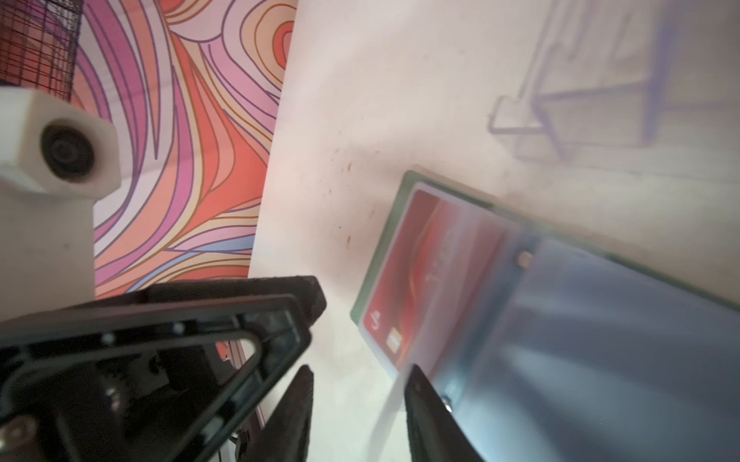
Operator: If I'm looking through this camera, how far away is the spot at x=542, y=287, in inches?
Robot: 3.9 in
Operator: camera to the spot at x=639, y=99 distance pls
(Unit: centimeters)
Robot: 8.4 cm
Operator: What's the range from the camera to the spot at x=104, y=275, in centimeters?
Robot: 42.8 cm
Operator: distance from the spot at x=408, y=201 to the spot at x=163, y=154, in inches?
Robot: 18.4 in
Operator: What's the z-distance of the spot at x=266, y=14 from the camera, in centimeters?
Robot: 48.7 cm
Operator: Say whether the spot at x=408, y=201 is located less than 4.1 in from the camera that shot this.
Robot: No
